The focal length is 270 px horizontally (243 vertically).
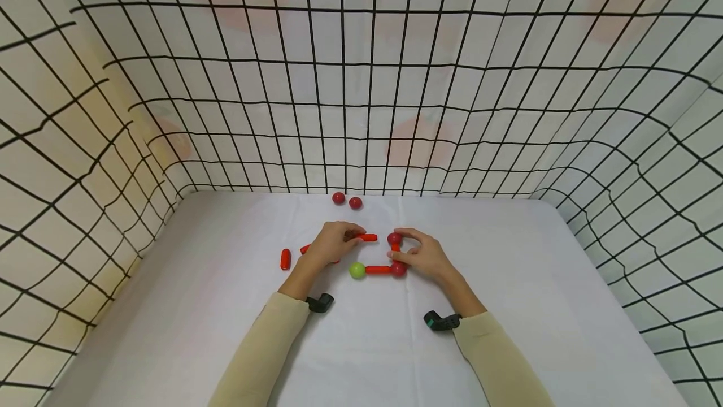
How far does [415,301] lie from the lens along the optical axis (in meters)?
0.541

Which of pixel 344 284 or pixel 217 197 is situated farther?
pixel 217 197

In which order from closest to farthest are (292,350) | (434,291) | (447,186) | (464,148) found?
(292,350), (434,291), (464,148), (447,186)

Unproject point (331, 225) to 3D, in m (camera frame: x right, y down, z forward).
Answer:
(-0.050, 0.048, 0.560)

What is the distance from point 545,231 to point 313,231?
0.573 meters

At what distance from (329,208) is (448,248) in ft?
1.032

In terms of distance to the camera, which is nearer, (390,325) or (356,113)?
(390,325)

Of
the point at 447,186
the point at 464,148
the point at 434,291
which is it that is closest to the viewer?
the point at 434,291

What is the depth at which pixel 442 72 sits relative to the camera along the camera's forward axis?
0.505 meters

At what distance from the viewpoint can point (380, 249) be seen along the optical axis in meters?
0.636

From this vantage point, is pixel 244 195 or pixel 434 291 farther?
pixel 244 195

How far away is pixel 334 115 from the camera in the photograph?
57.9cm

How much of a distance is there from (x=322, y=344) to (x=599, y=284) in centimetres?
59.4

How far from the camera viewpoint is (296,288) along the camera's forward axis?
1.542 feet

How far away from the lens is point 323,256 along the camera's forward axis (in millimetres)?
514

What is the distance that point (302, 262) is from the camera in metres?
0.502

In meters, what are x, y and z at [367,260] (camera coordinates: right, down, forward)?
(0.026, 0.138, 0.610)

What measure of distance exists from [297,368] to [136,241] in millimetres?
431

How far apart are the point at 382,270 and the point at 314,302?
161 millimetres

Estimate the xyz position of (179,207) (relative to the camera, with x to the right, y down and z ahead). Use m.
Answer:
(-0.454, 0.009, 0.706)

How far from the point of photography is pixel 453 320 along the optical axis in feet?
1.580

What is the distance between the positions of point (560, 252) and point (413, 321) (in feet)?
1.348

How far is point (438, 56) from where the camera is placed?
1.581 feet
